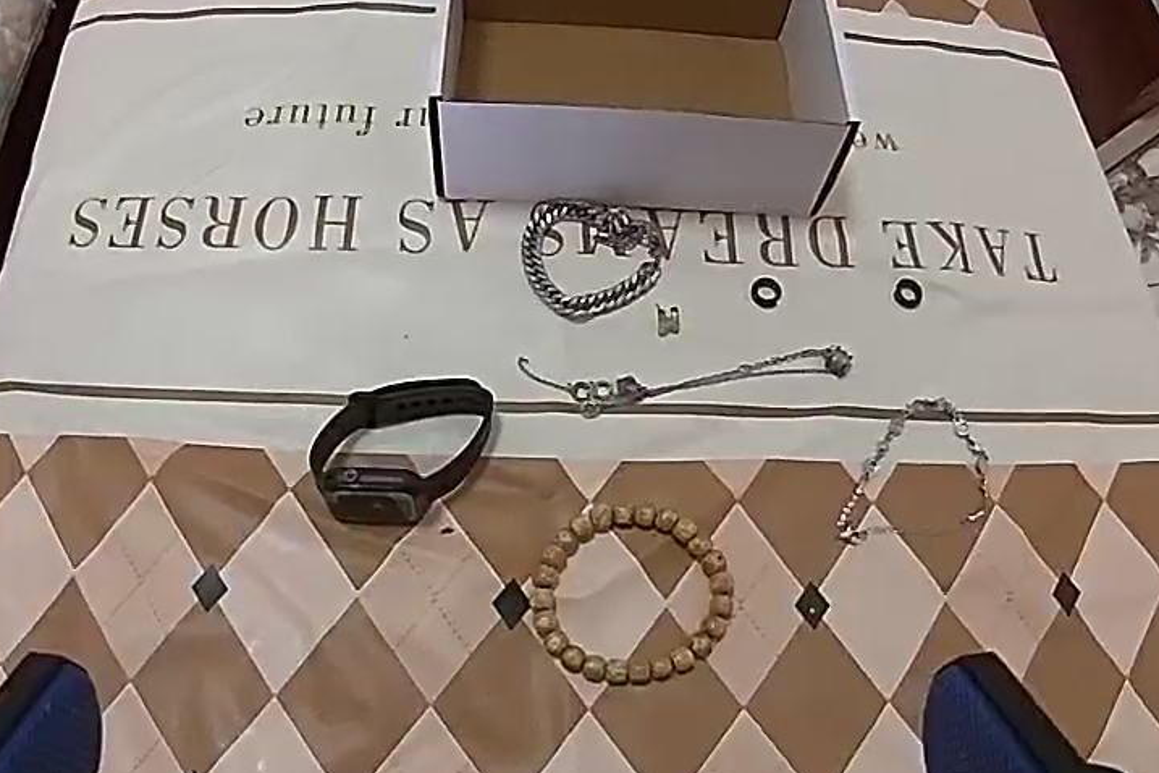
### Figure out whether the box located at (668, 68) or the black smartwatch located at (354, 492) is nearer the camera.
Going with the black smartwatch.

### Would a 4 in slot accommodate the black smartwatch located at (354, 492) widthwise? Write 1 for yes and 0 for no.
1

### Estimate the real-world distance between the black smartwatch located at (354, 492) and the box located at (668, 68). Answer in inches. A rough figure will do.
That's roughly 11 in.

